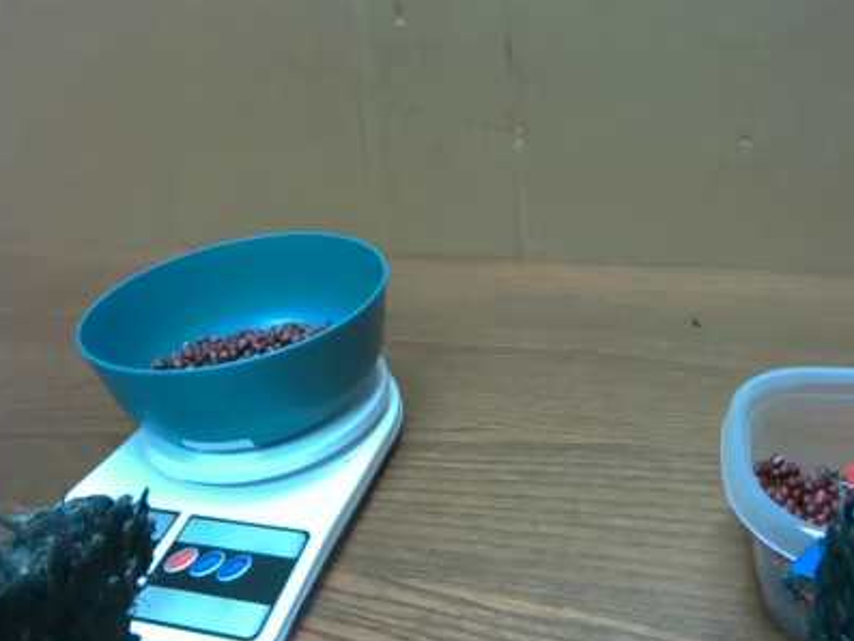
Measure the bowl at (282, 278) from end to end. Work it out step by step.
Real span ≈ 13.9 cm
Edges: (97, 373), (384, 316)
Apparent span = √((384 - 97)² + (373 - 316)²) = 293 px
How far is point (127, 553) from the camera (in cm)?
8.9
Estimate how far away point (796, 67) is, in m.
0.527
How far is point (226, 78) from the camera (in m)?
0.670
